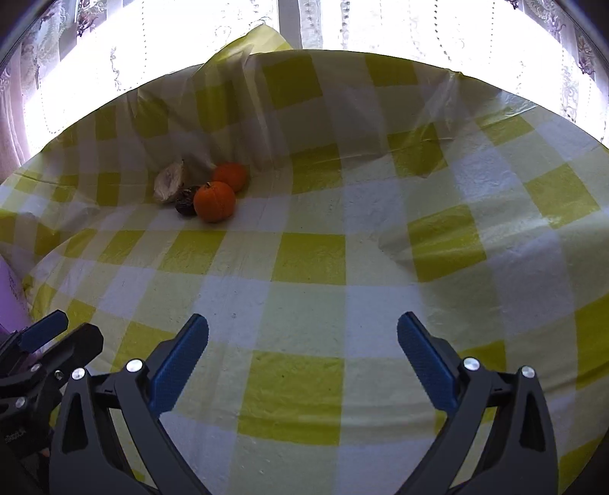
1. I'm trying to tell which is farther from the camera, the yellow-checked cloth @ (x=308, y=258) or the small dark fruit @ (x=185, y=205). Reply in plain English.
The small dark fruit is deeper.
2. Say how far pixel (x=394, y=404) is from the small dark fruit @ (x=185, y=205). Reply in plain English.
I get 0.266 m.
3. How far into the scene is pixel (x=145, y=167), counting from the camera? Reply in plain English.
The depth is 0.279 m.
4. In this picture, how far from the camera is the pale halved fruit @ (x=169, y=182)? Reply in plain English.
Roughly 0.263 m.
5. What's the straight distance from the yellow-checked cloth @ (x=308, y=258) over to the pale halved fruit @ (x=169, y=182)? Reply in plain English.
Roughly 0.215 m in a straight line.
